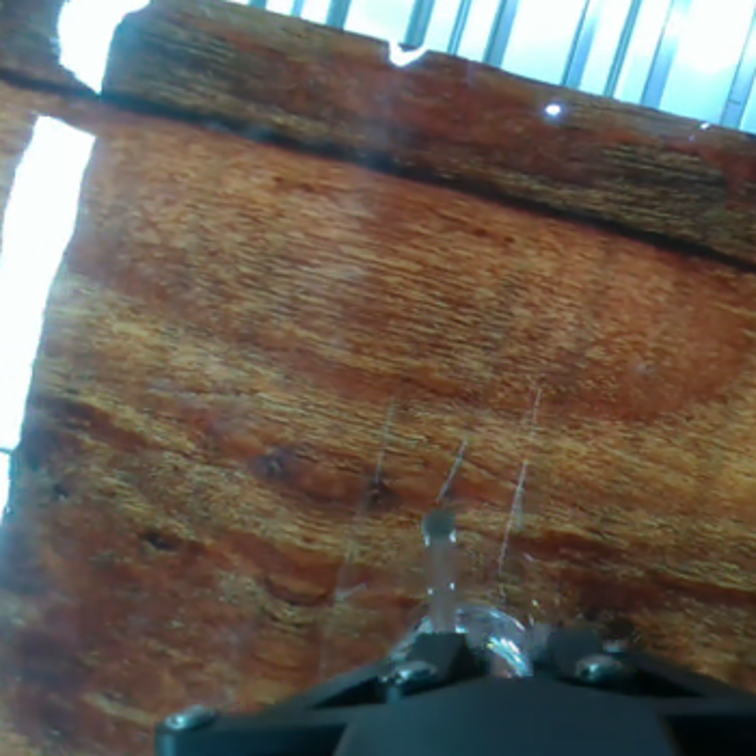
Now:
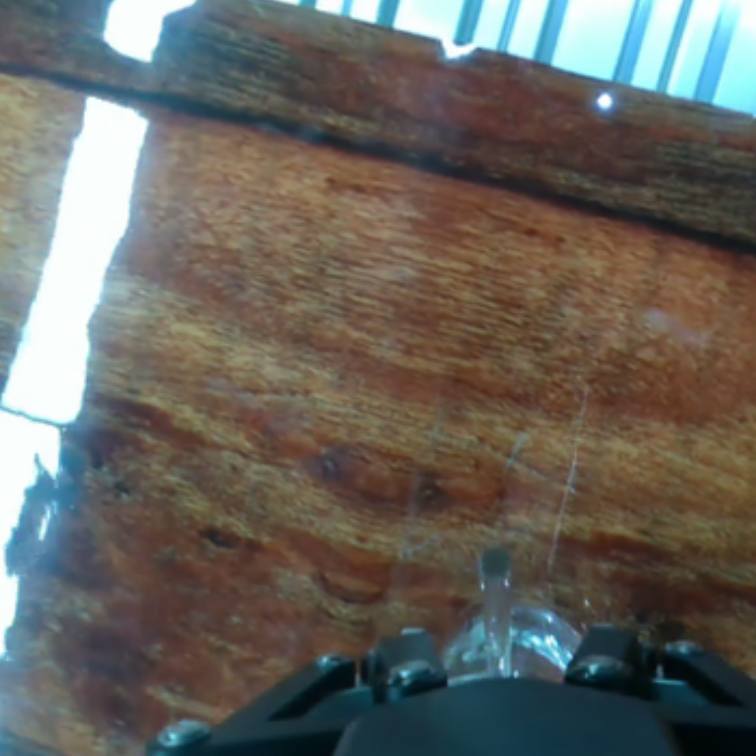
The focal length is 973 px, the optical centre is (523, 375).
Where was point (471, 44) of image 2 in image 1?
[422, 47]
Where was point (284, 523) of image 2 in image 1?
[227, 525]
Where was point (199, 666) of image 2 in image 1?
[138, 672]
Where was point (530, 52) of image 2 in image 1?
[479, 58]
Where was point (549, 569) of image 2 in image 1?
[498, 568]
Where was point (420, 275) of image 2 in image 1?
[369, 274]
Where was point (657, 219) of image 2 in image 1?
[605, 220]
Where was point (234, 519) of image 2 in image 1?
[175, 521]
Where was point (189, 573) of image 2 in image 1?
[129, 578]
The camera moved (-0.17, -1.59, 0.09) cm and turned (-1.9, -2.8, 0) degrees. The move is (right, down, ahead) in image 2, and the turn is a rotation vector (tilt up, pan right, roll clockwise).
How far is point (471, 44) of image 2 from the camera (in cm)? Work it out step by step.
In image 1: (422, 47)
Lens distortion: small
With the camera's turn undone = (422, 47) rotated by (1.9, 2.8, 0) degrees = (469, 12)
Parallax in y = 12 − 44 = -32 px
Pixels from centre = 12 − 375 = -363 px
Depth = (focal length × move down − pixels from centre × move ahead) ÷ parallax = (973 × (-1.59) − (-363) × 0.09) ÷ (-32) = (-1547.07 − (-32.67)) ÷ (-32) = -1514.4 ÷ (-32) = 47.3 cm
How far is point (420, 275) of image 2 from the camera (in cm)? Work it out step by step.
In image 1: (369, 274)
Lens distortion: small
With the camera's turn undone = (369, 274) rotated by (1.9, 2.8, 0) degrees = (417, 242)
Parallax in y = 242 − 275 = -33 px
Pixels from centre = 242 − 375 = -133 px
Depth = (focal length × move down − pixels from centre × move ahead) ÷ parallax = (973 × (-1.59) − (-133) × 0.09) ÷ (-33) = (-1547.07 − (-11.97)) ÷ (-33) = -1535.1 ÷ (-33) = 46.5 cm
